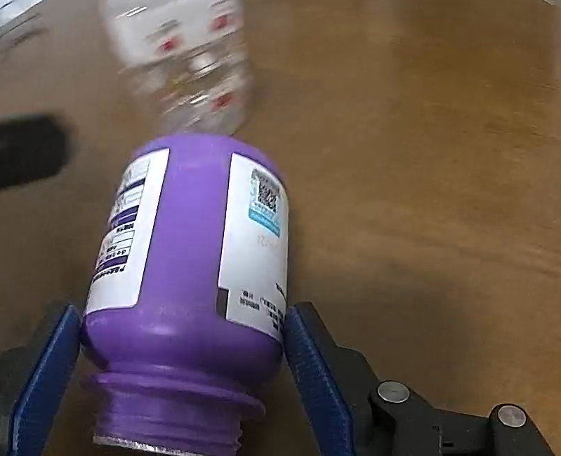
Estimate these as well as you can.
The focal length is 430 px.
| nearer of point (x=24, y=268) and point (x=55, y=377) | point (x=55, y=377) |
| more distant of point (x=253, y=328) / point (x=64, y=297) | point (x=64, y=297) |
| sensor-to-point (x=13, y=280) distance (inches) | 7.3 |
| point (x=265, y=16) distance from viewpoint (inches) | 14.4 |
